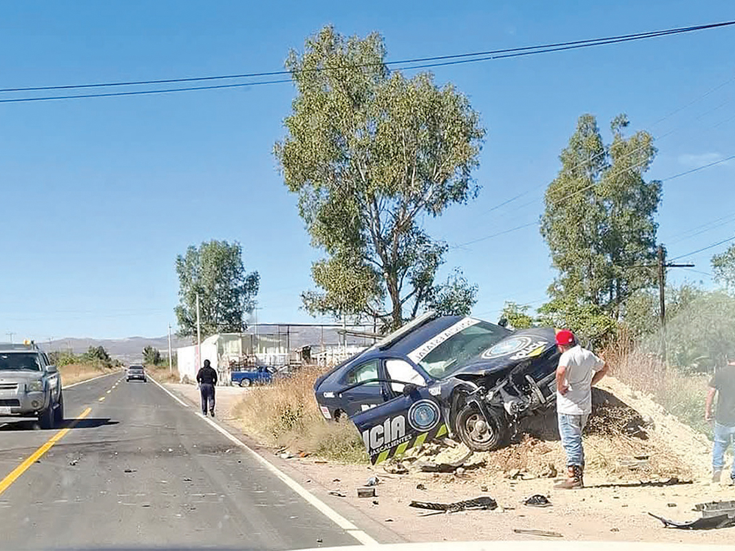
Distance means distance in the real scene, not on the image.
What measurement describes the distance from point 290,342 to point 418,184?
47406mm

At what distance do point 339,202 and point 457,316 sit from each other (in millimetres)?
17321

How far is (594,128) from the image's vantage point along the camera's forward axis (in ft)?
150

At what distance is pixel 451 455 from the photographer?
1381cm

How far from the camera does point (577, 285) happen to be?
42383mm

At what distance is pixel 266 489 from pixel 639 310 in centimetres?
3158

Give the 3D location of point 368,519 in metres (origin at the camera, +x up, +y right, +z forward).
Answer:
(-2.45, 0.01, 9.63)

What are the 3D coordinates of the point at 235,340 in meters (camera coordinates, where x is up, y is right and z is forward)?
(-4.78, -9.63, 70.36)

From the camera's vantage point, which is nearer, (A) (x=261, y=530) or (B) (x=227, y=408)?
(A) (x=261, y=530)

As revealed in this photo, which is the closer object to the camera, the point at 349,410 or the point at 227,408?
the point at 349,410

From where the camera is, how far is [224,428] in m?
23.3

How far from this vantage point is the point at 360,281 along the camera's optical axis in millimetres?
32727

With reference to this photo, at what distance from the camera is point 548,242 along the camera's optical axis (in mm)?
43806

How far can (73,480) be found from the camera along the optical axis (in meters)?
12.9

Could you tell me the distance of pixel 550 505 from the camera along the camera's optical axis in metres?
10.3

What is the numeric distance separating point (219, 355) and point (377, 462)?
2219 inches

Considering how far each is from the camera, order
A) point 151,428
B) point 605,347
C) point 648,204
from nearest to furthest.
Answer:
point 605,347, point 151,428, point 648,204

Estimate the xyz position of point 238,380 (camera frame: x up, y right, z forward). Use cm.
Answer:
(-666, -816, 6089)

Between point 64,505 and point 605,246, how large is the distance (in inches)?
1400

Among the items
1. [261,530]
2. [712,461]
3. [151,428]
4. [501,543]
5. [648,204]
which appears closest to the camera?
[501,543]

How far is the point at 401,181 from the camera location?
107ft

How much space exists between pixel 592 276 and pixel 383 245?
13.1 m

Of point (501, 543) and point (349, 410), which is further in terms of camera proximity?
point (349, 410)
